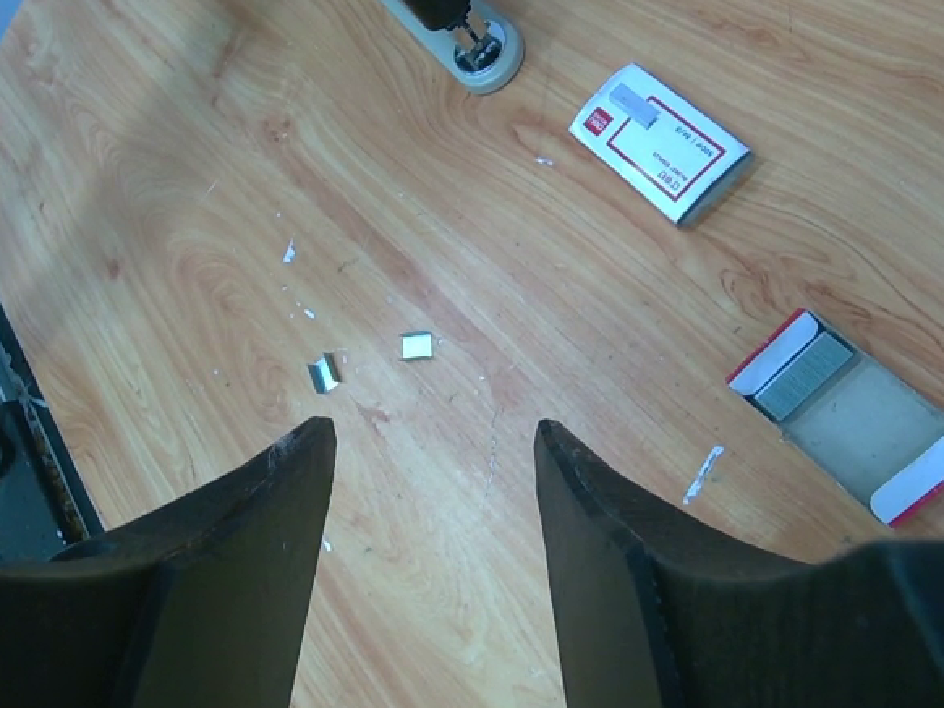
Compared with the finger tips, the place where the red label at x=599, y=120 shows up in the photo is higher.
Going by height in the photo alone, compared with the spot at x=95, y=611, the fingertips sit higher.
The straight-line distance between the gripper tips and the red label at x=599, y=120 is 18.3 centimeters.
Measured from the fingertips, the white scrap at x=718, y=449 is 14.0 centimeters away.
